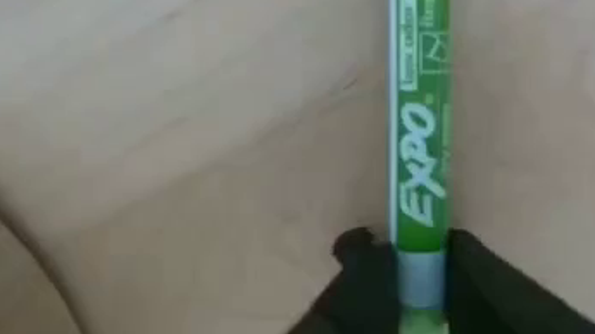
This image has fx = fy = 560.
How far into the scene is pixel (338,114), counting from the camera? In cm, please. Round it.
Its depth is about 10 cm.
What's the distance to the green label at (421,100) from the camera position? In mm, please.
That's 89 mm.
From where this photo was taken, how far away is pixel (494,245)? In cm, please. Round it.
The camera is 10 cm from pixel (494,245).
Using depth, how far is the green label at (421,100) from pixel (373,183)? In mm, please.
It's about 20 mm.
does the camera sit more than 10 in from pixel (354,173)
no
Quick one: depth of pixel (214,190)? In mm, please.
The camera is 106 mm from pixel (214,190).
